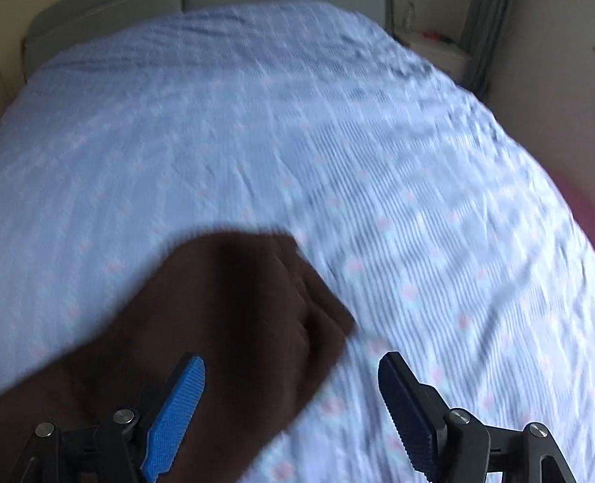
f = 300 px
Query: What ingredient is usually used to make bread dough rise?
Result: Yeast
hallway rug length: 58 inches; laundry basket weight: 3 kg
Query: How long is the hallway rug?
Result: The hallway rug is 58 inches long.
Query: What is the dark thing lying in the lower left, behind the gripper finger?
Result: A piece of brown fabric
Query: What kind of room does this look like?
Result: A bedroom
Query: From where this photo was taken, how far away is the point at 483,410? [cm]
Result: 22.4
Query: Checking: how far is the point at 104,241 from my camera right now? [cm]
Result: 31.3
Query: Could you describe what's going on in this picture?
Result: A gripper with two dark fingers, one showing a blue inner face, is held over a bed covered in a light blue striped sheet with small pinkish flowers. A piece of brown fabric lies toward the lower left, looking a bit blurred. At the far end there is a headboard, with a small pale bedside table and a curtain to the right.
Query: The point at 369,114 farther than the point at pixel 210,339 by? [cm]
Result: 27.2
